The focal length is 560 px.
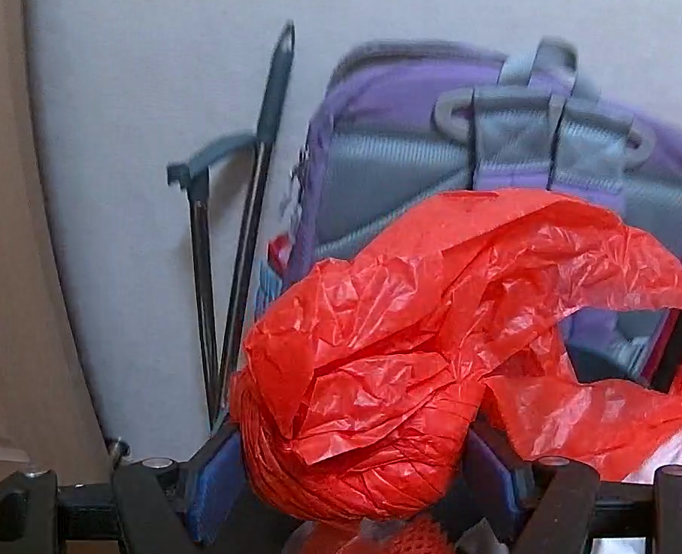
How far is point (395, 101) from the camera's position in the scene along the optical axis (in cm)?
34.9

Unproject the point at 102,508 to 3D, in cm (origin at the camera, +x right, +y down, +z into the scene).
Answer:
(-4.2, 4.0, 8.7)

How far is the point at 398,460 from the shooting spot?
122 millimetres

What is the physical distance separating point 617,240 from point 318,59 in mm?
410

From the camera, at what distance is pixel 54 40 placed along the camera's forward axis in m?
0.515

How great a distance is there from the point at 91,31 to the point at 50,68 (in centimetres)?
6.9

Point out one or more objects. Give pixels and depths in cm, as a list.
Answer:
- red bag (400, 356): 12.6 cm

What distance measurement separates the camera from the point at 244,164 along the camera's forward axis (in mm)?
553

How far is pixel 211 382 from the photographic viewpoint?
654 millimetres

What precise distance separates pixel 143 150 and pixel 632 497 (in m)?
0.588

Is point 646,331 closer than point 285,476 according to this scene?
No

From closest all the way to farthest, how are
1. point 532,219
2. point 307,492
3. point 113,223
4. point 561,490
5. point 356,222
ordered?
point 561,490 < point 307,492 < point 532,219 < point 356,222 < point 113,223

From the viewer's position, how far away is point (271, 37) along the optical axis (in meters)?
0.501

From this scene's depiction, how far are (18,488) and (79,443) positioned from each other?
28.90 inches

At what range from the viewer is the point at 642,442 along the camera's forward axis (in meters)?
0.159

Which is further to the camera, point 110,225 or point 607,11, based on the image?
point 110,225

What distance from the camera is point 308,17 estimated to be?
0.487m

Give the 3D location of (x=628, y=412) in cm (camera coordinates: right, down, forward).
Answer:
(9.4, 4.4, 16.4)
